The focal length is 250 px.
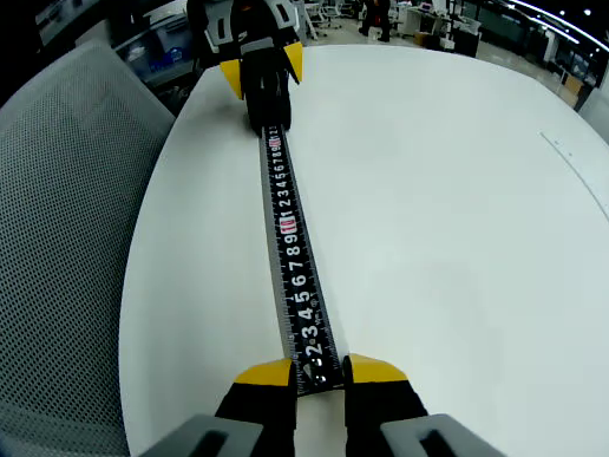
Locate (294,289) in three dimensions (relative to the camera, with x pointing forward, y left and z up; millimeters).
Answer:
(133, 6, -33)

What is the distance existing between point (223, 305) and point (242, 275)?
0.077ft

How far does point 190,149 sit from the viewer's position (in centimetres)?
26.0

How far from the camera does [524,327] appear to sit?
111 millimetres

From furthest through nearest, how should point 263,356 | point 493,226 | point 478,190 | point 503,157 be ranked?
point 503,157
point 478,190
point 493,226
point 263,356

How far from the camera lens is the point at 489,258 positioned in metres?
0.15

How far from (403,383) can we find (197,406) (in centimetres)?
11.7

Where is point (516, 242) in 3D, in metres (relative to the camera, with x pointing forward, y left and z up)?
(0.151, -0.174, -0.009)

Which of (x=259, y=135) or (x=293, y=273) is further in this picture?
(x=259, y=135)

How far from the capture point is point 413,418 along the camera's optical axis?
0.06 metres

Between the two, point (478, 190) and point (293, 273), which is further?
point (478, 190)

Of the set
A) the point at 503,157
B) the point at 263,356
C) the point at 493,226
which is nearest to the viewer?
the point at 263,356

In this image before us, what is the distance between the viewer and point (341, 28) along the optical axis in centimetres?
379.6

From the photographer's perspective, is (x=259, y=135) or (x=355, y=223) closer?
(x=355, y=223)

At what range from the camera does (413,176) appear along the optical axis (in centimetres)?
20.0

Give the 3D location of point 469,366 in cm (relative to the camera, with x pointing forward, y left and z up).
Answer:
(10.7, -9.7, -8.2)

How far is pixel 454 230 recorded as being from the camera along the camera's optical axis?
0.16m

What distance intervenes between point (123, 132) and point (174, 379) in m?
0.29

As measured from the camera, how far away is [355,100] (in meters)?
0.29

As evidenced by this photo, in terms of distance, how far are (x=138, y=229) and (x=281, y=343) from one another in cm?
16.8

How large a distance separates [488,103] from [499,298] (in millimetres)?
370

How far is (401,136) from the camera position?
9.35 inches

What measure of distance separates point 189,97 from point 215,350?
416 millimetres
